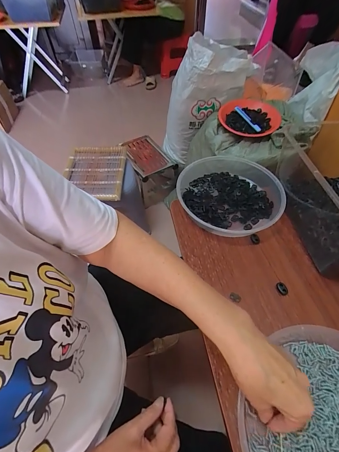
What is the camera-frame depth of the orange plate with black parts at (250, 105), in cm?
78.2
